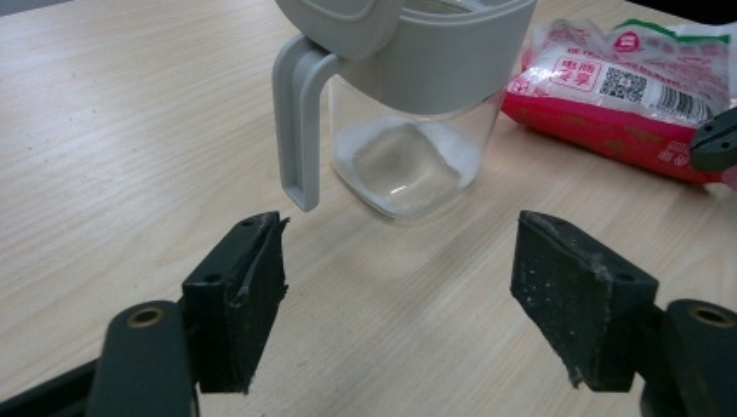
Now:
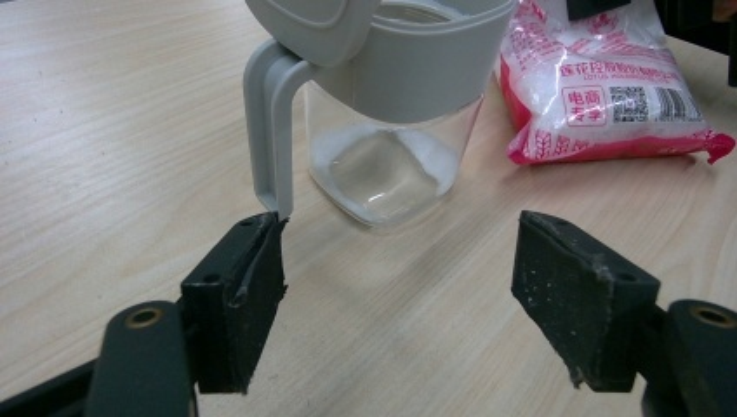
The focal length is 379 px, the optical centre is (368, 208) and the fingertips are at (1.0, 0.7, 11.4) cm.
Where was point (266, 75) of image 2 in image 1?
[295, 69]
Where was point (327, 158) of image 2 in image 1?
[351, 152]
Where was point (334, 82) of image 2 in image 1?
[360, 75]
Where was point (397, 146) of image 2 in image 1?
[419, 139]
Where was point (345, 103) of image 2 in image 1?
[370, 96]
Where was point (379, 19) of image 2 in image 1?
[407, 12]
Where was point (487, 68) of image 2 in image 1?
[511, 59]
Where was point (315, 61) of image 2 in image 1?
[343, 54]
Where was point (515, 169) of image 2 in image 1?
[537, 162]
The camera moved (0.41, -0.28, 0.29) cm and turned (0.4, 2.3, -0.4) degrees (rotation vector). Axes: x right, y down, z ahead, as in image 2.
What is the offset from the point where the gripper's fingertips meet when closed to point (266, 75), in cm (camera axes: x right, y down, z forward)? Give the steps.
Same point in image 1: (295, 69)
Lens distortion: small
With the camera's turn undone = (295, 69) rotated by (-0.4, -2.3, 0.4) degrees = (280, 70)
Shift in x = 280 − 266 = 14 px
Pixels from centre = 280 − 368 = -88 px
Depth = (focal length × move right − pixels from centre × move ahead) ÷ shift = (379 × 0.41 − (-88) × 0.29) ÷ 14 = (155.39 − (-25.52)) ÷ 14 = 180.91 ÷ 14 = 12.9 cm
Right of the camera = (x − centre x) × depth ÷ focal length = (266 − 368) × 12.9 ÷ 379 = -3.5 cm
Down from the camera = (y − centre y) × depth ÷ focal length = (75 − 208) × 12.9 ÷ 379 = -4.5 cm
Offset = (right, down, depth) − fingertips = (-3.5, -4.5, 12.9) − (1.0, 0.7, 11.4) = (-4.5, -5.2, 1.5) cm
If I closed now, would that point be between the fingertips? no
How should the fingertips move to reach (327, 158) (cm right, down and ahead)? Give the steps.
Same point in image 1: (351, 152)
Lens distortion: small
With the camera's turn undone = (351, 152) rotated by (-0.4, -2.3, 0.4) degrees = (336, 154)
Shift in x = 336 − 327 = 9 px, too small to triangulate
Estimated depth ≈ 21.9 cm
Right of the camera = (x − centre x) × depth ÷ focal length = (327 − 368) × 21.9 ÷ 379 = -2.4 cm
Down from the camera = (y − centre y) × depth ÷ focal length = (158 − 208) × 21.9 ÷ 379 = -2.9 cm
Offset = (right, down, depth) − fingertips = (-2.4, -2.9, 21.9) − (1.0, 0.7, 11.4) = (-3.4, -3.6, 10.5) cm
If I closed now, would that point be between the fingertips? no
